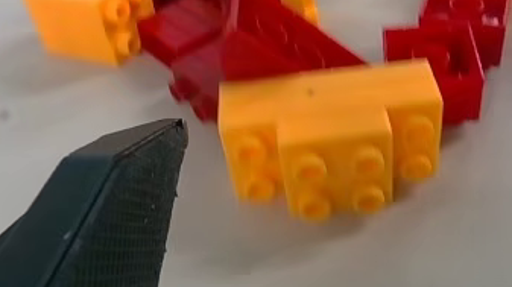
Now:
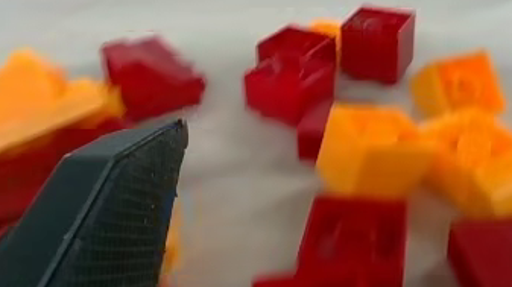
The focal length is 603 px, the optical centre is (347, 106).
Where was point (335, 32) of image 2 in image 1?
out of view
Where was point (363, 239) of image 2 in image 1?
[473, 7]
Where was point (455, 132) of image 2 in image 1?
out of view
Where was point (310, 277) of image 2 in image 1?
[430, 26]
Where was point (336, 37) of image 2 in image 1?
out of view
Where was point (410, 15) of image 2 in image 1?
out of view
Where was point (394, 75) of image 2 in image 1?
out of view
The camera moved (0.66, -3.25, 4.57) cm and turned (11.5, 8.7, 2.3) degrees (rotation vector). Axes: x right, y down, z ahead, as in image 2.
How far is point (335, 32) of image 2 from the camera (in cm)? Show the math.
Same point in image 1: out of view, so can't triangulate
Estimated depth ≈ 32.5 cm
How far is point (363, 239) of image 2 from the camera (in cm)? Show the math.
Same point in image 1: (473, 7)
Lens distortion: small
With the camera's turn undone = (473, 7) rotated by (-11.5, -8.7, -2.3) degrees = (377, 127)
Parallax in y = 127 − 239 = -112 px
Pixels from centre = 127 − 106 = 21 px
Depth = (focal length × move down − pixels from centre × move ahead) / parallax = (603 × (-3.25) − 21 × 4.57) / (-112) = (-1959.75 − 95.97) / (-112) = -2055.72 / (-112) = 18.4 cm
